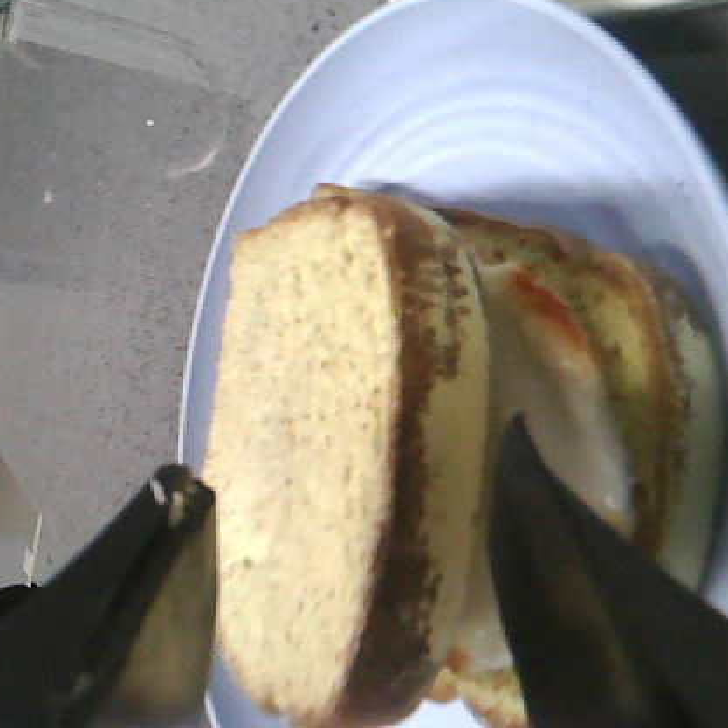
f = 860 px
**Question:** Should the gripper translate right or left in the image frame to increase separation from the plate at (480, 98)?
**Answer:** Left

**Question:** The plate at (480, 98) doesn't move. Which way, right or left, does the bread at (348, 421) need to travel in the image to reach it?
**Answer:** Right

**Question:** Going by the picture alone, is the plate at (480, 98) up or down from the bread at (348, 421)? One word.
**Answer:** Up

